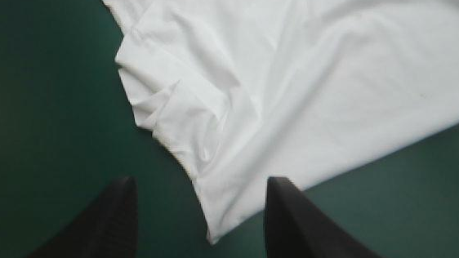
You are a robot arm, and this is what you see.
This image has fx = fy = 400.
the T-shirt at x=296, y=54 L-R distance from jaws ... right: 11 cm
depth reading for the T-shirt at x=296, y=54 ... 44 cm
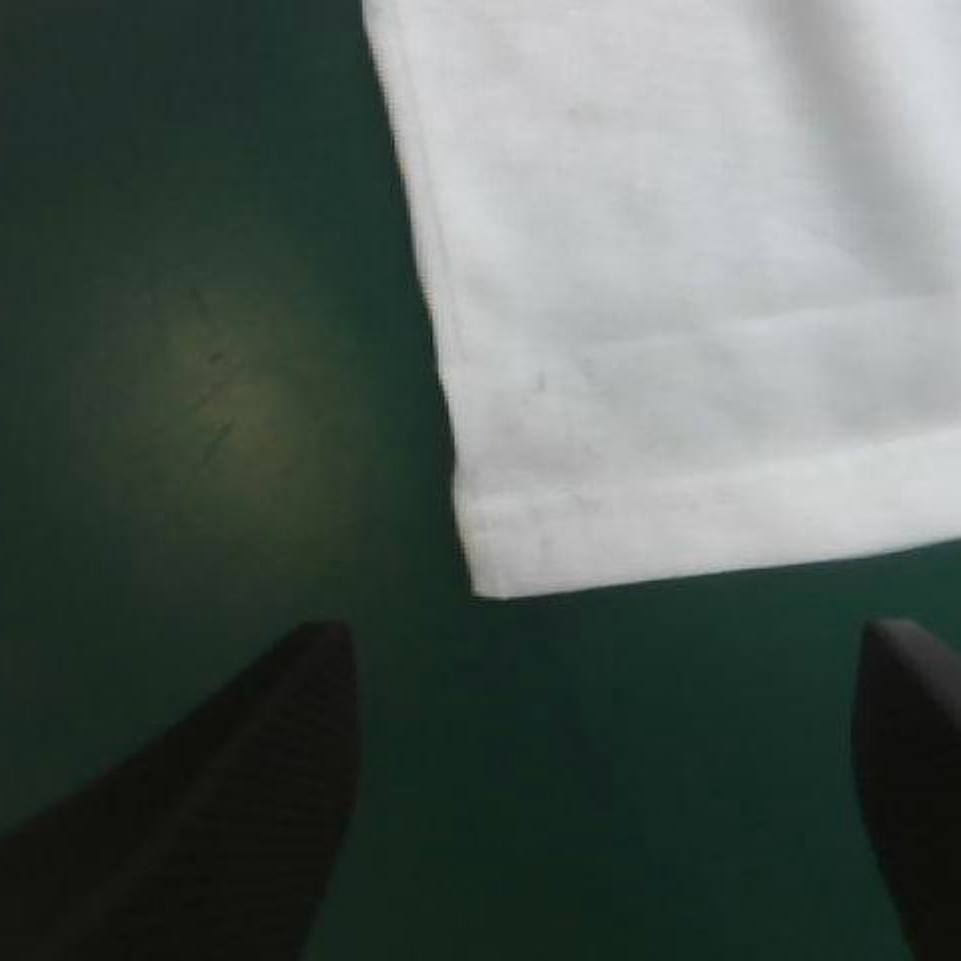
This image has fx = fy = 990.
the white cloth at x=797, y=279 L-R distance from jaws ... right: 4 cm
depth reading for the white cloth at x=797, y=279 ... 18 cm
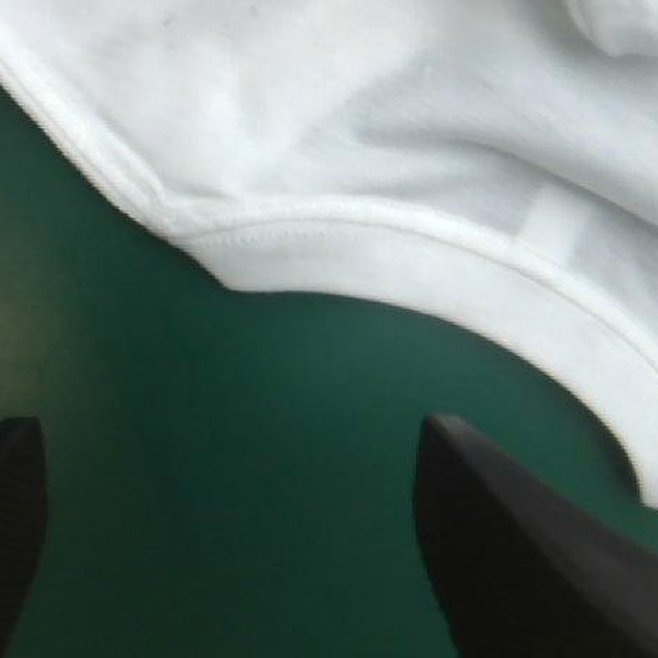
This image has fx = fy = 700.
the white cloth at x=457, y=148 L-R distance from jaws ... right: 5 cm
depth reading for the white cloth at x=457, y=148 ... 17 cm
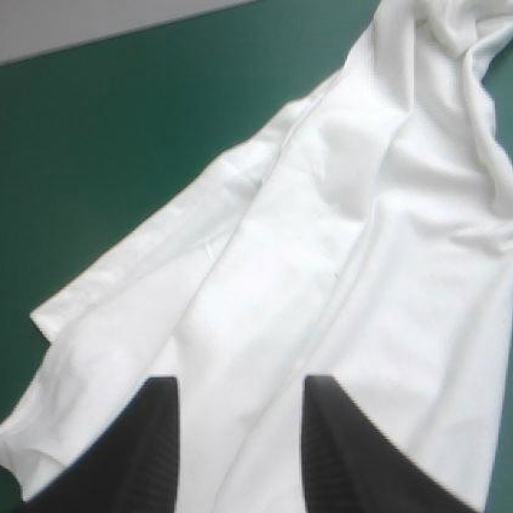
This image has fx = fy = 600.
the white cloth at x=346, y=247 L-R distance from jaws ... right: 7 cm
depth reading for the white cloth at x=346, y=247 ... 36 cm
